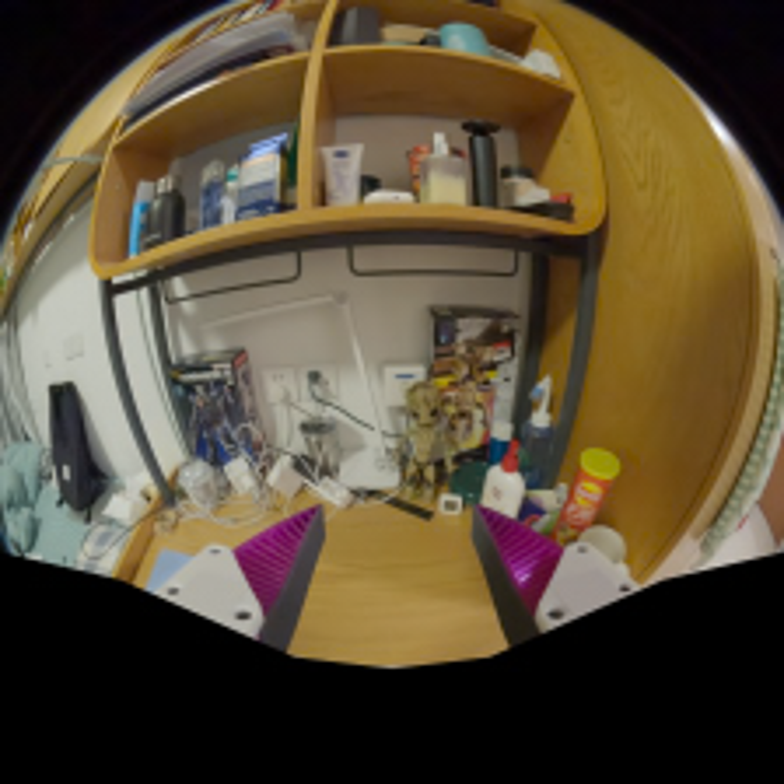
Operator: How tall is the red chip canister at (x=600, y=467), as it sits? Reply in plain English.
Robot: It's 20.9 cm tall.
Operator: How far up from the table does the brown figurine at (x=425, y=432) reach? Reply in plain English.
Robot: Its top is 21.8 cm up.
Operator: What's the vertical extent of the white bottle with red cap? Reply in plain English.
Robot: Its top is 18.7 cm up.
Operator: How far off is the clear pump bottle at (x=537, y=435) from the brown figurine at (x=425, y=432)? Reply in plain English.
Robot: It's about 23.1 cm.
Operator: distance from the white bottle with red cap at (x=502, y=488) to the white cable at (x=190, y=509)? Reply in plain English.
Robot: Looks like 67.2 cm.
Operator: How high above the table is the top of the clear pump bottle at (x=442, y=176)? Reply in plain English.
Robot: It reaches 64.3 cm.
